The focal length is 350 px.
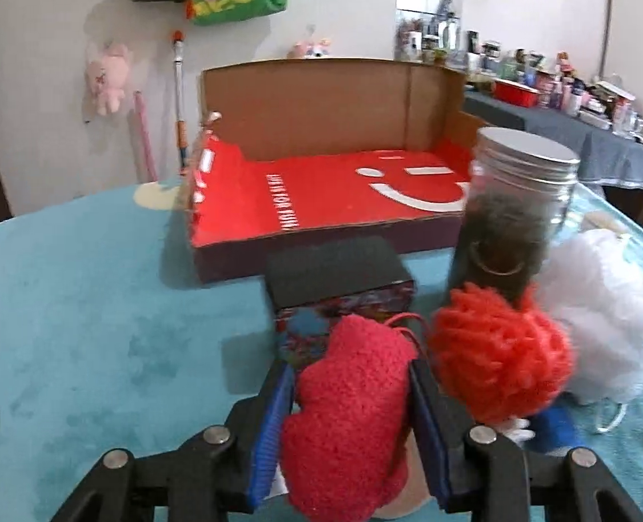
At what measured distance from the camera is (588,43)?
48.16 inches

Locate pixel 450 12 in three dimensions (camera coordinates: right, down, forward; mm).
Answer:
(512, -1058, 1125)

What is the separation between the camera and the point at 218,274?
255 mm

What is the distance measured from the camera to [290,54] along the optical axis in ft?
3.748

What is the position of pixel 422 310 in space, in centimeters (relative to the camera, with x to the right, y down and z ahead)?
(7.0, 3.5, 23.5)

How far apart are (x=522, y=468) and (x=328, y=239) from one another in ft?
0.674

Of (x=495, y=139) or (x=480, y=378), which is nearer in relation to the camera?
(x=480, y=378)

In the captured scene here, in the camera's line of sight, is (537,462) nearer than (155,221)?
Yes

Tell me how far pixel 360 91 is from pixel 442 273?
30.4 cm

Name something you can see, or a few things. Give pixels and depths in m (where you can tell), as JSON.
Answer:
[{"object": "white mesh puff", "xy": [604, 313]}, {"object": "open red cardboard box", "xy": [330, 192], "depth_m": 0.379}, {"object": "orange yarn ball", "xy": [502, 358], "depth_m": 0.123}, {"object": "fuzzy red soft toy", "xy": [347, 426], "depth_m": 0.094}, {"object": "metal-lidded jar", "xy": [512, 221], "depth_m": 0.160}, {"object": "small dark printed box", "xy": [339, 284], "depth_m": 0.157}]

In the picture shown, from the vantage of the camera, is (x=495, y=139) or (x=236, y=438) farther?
(x=495, y=139)

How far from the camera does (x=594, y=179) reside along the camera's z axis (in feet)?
2.936

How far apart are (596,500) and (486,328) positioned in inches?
3.81

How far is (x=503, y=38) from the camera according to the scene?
1204 millimetres

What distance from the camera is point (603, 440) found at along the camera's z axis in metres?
0.136

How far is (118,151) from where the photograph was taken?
118.5cm

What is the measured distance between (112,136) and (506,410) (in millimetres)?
1476

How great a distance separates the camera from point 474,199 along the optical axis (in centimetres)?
17.8
